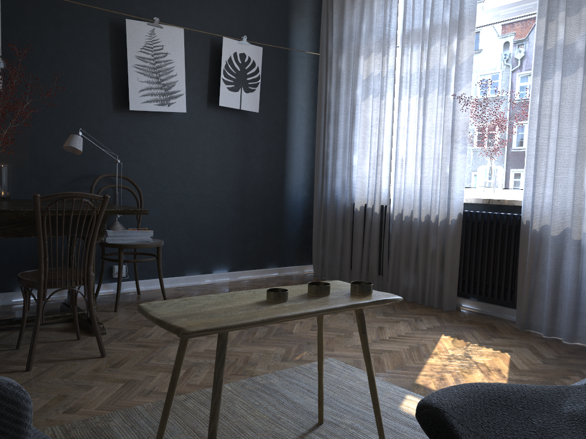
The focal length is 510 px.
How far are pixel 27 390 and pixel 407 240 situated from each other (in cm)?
282

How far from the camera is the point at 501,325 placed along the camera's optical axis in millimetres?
3378

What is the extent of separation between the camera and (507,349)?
287 cm

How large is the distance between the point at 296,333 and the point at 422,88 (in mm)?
2097

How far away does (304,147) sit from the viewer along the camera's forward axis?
500cm

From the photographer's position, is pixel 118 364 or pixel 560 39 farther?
pixel 560 39

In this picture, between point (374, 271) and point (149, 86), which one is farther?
point (374, 271)

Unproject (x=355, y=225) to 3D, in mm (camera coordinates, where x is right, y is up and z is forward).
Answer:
(550, 18, 4450)

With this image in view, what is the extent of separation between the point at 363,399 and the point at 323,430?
333 millimetres

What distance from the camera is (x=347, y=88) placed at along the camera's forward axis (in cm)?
451

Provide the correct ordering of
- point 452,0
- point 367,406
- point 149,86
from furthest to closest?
1. point 149,86
2. point 452,0
3. point 367,406

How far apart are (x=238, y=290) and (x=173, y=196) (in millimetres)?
937

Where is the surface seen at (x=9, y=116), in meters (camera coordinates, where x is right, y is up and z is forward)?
(-1.90, 0.74, 3.40)

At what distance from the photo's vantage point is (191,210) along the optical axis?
4.30m

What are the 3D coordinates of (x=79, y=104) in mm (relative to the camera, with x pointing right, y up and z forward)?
(-1545, 892, 3667)

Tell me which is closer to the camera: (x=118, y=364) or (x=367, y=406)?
(x=367, y=406)

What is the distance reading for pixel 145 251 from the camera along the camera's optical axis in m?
4.08

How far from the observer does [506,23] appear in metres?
3.75

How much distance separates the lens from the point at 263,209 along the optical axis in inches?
187

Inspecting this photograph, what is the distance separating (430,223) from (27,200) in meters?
2.79

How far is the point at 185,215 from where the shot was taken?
4267 mm

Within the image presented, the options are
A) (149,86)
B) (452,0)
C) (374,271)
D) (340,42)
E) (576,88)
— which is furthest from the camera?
(340,42)

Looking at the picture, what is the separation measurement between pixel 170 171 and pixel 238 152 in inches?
26.7
